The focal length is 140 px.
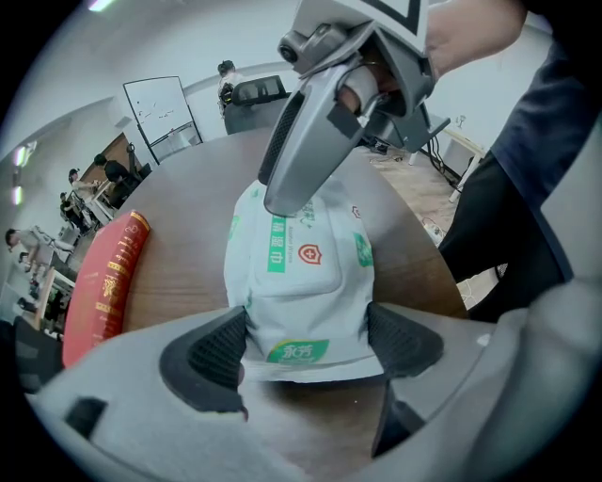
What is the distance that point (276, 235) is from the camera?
118 mm

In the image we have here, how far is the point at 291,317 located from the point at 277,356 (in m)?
0.026

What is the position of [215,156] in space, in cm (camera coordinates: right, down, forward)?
(-27.0, -24.7, 35.3)

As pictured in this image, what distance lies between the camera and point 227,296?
12.5 centimetres

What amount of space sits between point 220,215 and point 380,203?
0.238 metres

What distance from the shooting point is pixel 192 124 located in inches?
68.95

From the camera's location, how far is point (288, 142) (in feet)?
0.238

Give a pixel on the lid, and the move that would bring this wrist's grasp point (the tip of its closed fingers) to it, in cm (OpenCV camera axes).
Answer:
[307,251], offset (-0.7, -4.3, -0.3)

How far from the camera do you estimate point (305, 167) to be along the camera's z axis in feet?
0.255

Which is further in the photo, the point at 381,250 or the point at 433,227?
the point at 433,227

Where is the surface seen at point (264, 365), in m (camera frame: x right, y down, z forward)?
(-0.025, 0.079, 0.069)

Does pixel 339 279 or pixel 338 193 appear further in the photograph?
pixel 338 193

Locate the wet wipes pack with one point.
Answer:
(303, 273)

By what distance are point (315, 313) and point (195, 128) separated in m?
3.451

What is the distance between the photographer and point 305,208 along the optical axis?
0.429 feet

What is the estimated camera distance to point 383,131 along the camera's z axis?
91mm

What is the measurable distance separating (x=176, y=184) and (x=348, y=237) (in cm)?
42.2

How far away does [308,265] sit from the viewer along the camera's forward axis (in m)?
0.101

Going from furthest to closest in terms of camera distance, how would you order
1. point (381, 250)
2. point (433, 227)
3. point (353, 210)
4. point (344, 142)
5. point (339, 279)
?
point (433, 227), point (381, 250), point (353, 210), point (339, 279), point (344, 142)
